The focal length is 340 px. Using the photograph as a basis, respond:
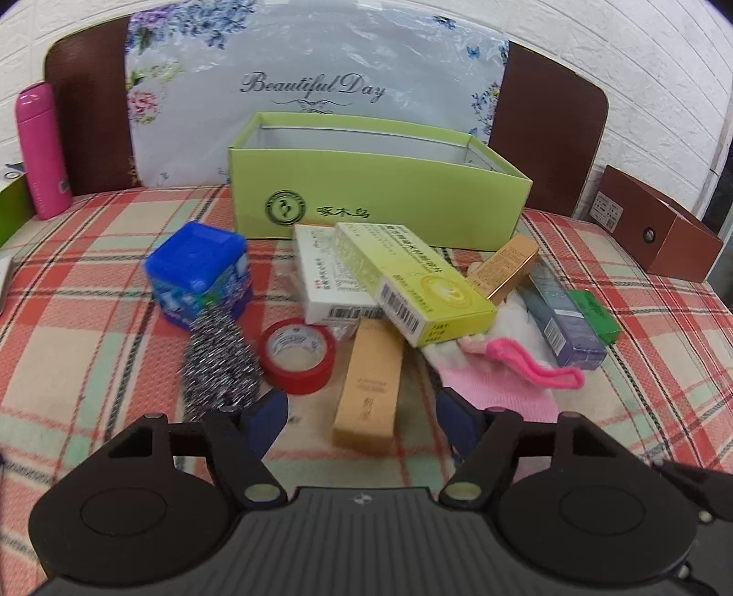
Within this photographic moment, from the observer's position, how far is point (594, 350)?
0.205 m

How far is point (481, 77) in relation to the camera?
34.5 centimetres

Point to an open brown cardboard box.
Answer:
(660, 229)

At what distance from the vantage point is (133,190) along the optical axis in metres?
0.366

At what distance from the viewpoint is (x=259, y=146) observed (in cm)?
36.2

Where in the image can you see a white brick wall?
(664, 68)

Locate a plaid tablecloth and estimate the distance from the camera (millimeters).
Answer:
(92, 321), 204 millimeters

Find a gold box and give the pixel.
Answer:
(369, 390)

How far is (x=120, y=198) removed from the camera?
34.6 cm

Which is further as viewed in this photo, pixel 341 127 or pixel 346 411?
pixel 341 127

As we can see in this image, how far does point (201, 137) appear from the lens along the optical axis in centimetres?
35.8

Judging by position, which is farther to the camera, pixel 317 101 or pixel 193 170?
pixel 193 170

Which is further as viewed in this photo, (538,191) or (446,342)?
(538,191)

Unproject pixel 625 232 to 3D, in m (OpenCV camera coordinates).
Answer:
(0.438, -0.130, 0.429)

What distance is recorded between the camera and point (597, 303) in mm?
286

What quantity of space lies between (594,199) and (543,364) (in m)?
0.479

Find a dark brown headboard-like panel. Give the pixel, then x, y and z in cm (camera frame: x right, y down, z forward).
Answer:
[549,114], at (27.4, -28.5, 38.0)

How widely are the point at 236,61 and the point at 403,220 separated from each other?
0.279 metres

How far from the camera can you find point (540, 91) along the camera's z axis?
1.171 feet

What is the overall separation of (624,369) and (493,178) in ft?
0.723

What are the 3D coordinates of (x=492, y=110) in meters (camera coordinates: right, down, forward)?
(0.176, -0.269, 0.378)

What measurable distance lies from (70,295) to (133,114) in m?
0.260
